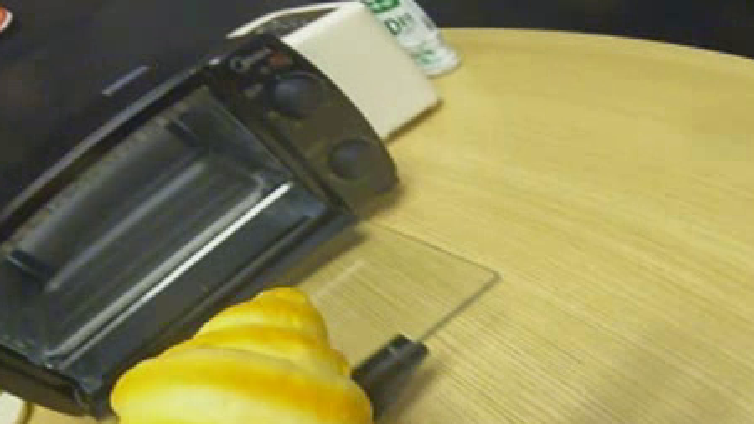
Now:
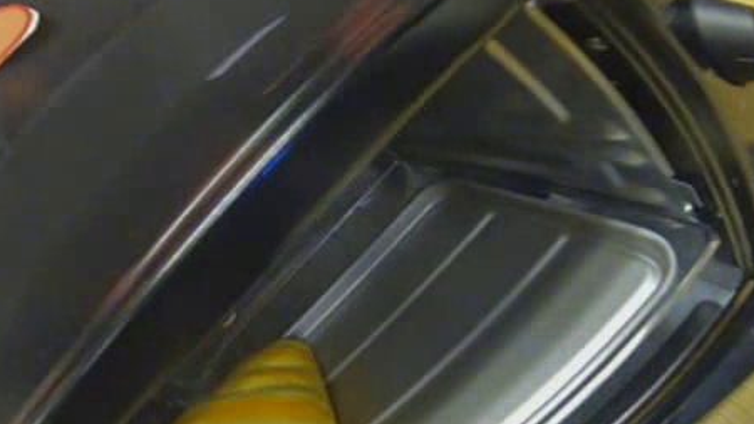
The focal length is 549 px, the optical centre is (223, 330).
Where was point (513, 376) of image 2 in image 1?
[201, 242]
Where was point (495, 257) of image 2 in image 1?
[216, 196]
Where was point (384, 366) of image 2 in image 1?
[154, 245]
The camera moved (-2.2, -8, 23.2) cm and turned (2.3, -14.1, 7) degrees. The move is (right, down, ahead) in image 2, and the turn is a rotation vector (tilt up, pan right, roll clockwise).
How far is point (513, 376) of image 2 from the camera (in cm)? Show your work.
Match in image 1: (201, 242)
Lens distortion: too large to triangulate
Depth by eye ≈ 16.3 cm
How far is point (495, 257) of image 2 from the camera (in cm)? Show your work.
Match in image 1: (216, 196)
Lens distortion: too large to triangulate
Depth by eye ≈ 20.0 cm
